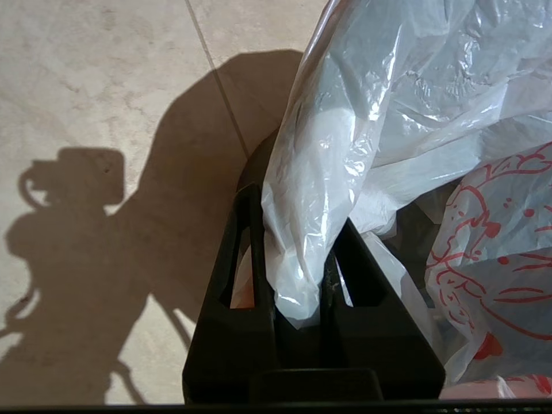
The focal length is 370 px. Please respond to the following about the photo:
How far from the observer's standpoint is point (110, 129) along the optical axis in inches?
12.57

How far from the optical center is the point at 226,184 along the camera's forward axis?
360 millimetres

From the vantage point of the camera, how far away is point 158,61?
1.088 feet

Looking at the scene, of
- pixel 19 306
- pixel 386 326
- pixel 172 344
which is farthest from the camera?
pixel 172 344

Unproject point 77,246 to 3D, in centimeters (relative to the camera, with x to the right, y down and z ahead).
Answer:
(-17.4, 3.5, 31.4)

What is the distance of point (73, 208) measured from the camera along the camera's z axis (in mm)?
311

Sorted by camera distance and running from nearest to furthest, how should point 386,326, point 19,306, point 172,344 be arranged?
point 386,326, point 19,306, point 172,344

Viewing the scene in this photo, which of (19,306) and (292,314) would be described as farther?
(19,306)

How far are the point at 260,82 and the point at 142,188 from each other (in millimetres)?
153

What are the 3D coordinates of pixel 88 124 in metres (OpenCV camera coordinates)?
(-0.162, -0.071, 0.312)

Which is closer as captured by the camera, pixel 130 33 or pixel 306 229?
pixel 306 229

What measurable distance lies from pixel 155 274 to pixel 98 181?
0.323 feet

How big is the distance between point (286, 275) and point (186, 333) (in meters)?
0.29

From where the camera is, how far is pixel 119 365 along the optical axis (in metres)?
0.33

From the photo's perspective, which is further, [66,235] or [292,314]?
[66,235]

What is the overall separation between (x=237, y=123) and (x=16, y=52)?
0.634 ft

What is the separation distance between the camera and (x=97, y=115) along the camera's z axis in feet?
1.03

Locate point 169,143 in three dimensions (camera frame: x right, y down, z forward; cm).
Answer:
(-9.8, -5.8, 33.9)

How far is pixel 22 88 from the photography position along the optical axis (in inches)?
11.54

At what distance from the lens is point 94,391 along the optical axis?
323 mm

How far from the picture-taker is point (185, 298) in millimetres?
350

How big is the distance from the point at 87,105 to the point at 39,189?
0.08 metres

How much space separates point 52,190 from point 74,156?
34mm
